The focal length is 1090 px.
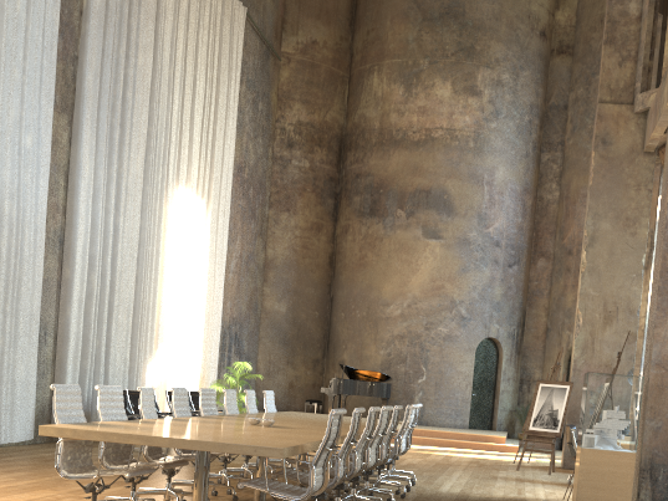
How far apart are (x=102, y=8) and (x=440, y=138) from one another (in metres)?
11.8

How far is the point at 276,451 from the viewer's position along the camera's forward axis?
22.2 feet

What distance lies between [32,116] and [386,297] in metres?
13.4

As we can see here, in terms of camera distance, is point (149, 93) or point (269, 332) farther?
point (269, 332)

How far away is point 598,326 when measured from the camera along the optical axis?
19.3 metres

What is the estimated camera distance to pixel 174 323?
66.2ft

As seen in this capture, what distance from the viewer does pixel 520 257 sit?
90.0 feet

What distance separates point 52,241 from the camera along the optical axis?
15512 millimetres

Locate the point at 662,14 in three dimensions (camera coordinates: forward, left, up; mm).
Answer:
(20964, -6047, 4277)

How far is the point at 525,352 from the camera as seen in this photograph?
27756 millimetres

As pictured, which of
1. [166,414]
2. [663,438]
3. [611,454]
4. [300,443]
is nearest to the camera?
[300,443]

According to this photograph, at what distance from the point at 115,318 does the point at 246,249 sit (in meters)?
8.45

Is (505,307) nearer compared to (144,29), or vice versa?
(144,29)

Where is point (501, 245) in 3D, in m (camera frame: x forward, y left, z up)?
(26.97, -4.09, 0.13)

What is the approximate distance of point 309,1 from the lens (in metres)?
28.4

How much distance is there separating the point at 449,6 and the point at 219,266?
8929mm

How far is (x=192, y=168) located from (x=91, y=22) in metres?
4.80

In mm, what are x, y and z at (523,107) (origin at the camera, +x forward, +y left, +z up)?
(27532, -4615, 3420)

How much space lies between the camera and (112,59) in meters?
17.0

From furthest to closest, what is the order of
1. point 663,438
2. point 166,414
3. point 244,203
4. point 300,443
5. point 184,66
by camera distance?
1. point 244,203
2. point 184,66
3. point 166,414
4. point 663,438
5. point 300,443

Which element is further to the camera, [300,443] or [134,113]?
[134,113]

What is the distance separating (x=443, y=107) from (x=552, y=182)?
11.7 feet

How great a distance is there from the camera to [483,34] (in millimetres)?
27156
